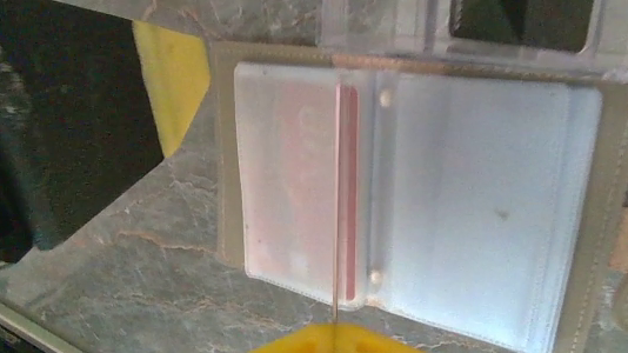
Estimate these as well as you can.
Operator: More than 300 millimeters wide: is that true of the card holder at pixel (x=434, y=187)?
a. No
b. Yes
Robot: a
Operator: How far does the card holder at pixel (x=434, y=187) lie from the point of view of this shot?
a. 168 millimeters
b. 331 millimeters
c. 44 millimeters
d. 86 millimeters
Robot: a
